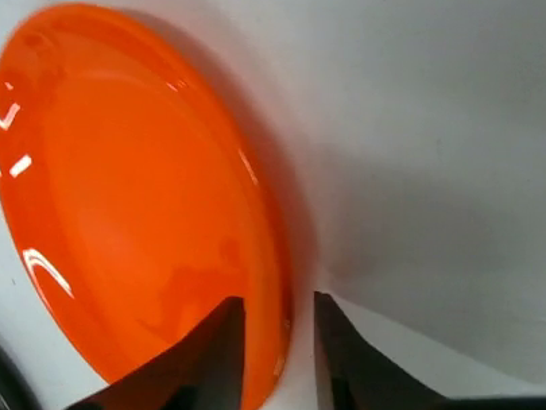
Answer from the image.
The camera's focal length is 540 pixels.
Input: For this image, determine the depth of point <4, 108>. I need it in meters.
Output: 0.201 m
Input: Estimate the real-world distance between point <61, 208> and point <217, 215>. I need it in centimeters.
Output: 8.5 cm
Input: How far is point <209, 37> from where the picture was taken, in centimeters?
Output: 15.4 cm
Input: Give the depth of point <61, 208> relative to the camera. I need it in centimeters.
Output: 21.3 cm
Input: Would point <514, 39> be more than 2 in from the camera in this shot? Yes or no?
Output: yes
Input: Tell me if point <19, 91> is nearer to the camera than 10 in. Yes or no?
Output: yes
